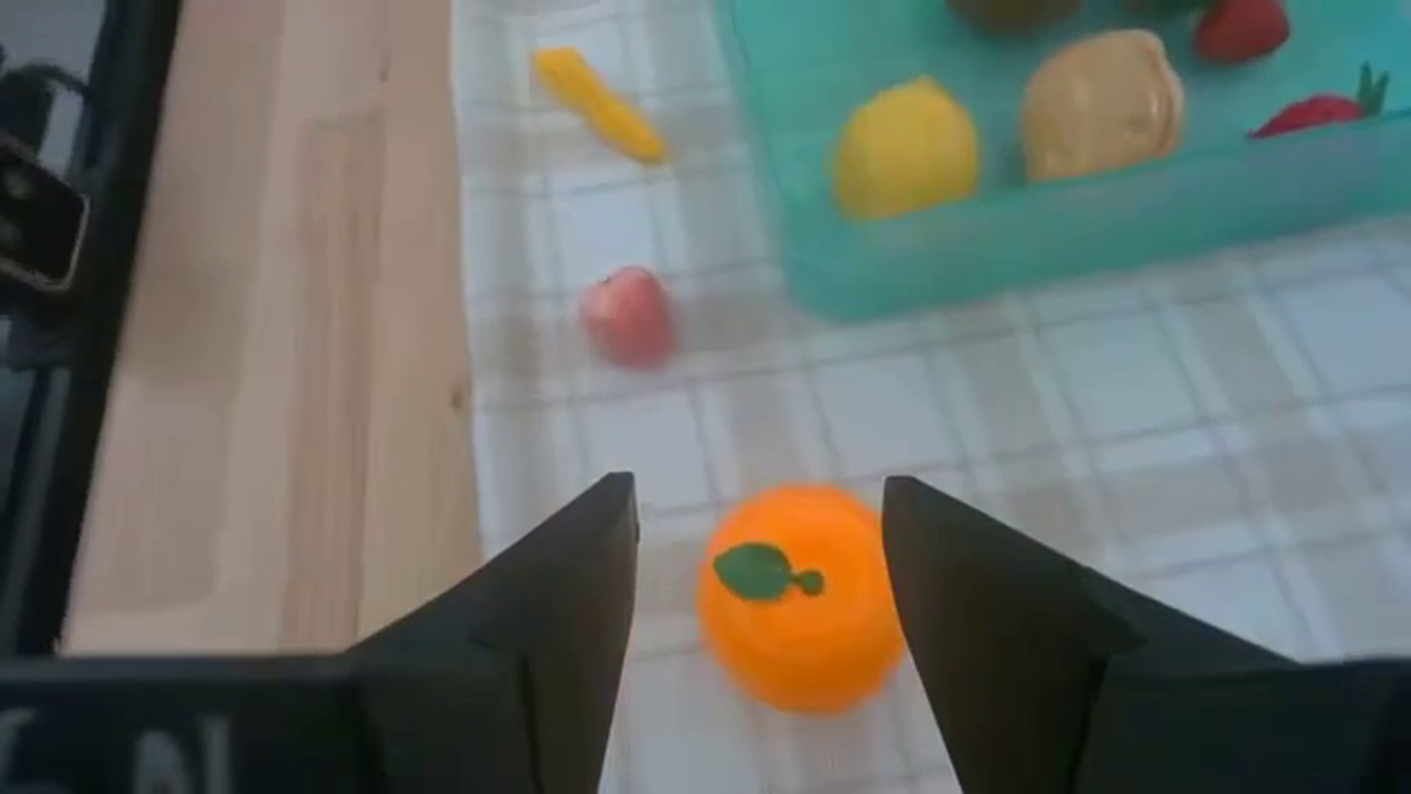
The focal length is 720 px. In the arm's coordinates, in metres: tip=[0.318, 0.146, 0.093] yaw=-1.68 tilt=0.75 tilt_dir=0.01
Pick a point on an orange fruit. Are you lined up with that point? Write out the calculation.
Orange fruit: at (801, 627)
Spot straight below the gripper: (776, 568)
Gap right in the image ≈ 0.005 m
Gap up in the image ≈ -0.011 m
Image right, in the arm's axes = (cos(yaw), sin(yaw)) = (cos(-1.68), sin(-1.68)) = (-0.109, -0.994)
Image up, in the arm's axes = (-sin(yaw), cos(yaw)) = (0.994, -0.109)
Move = gap right * image right + gap up * image up = 0.005 * (-0.109, -0.994) + (-0.011) * (0.994, -0.109) = (-0.011, -0.004) m
New position = tip + move = (0.318, 0.146) + (-0.011, -0.004) = (0.307, 0.142) m
Distance to move = sqrt((-0.011)^2 + (-0.004)^2) = 0.012 m
Lined up (within 0.02 m)? 0.012 < 0.02, so yes
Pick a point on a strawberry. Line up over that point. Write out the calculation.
Strawberry: at (1242, 31)
Spot straight below the gripper: (776, 568)
Gap right in the image ≈ 0.160 m
Gap up in the image ≈ 0.177 m
Image right, in the arm's axes = (cos(yaw), sin(yaw)) = (cos(-1.68), sin(-1.68)) = (-0.109, -0.994)
Image up, in the arm's axes = (-sin(yaw), cos(yaw)) = (0.994, -0.109)
Move = gap right * image right + gap up * image up = 0.160 * (-0.109, -0.994) + 0.177 * (0.994, -0.109) = (0.158, -0.178) m
New position = tip + move = (0.318, 0.146) + (0.158, -0.178) = (0.476, -0.032) m
Distance to move = sqrt(0.158^2 + (-0.178)^2) = 0.238 m
Lined up before moving (within 0.02 m)? 0.238 >= 0.02, so no
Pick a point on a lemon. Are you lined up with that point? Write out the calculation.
Lemon: at (909, 144)
Spot straight below the gripper: (776, 568)
Gap right in the image ≈ 0.042 m
Gap up in the image ≈ 0.116 m
Image right, in the arm's axes = (cos(yaw), sin(yaw)) = (cos(-1.68), sin(-1.68)) = (-0.109, -0.994)
Image up, in the arm's axes = (-sin(yaw), cos(yaw)) = (0.994, -0.109)
Move = gap right * image right + gap up * image up = 0.042 * (-0.109, -0.994) + 0.116 * (0.994, -0.109) = (0.111, -0.054) m
New position = tip + move = (0.318, 0.146) + (0.111, -0.054) = (0.429, 0.092) m
Distance to move = sqrt(0.111^2 + (-0.054)^2) = 0.123 m
Lined up (within 0.02 m)? 0.123 >= 0.02, so no
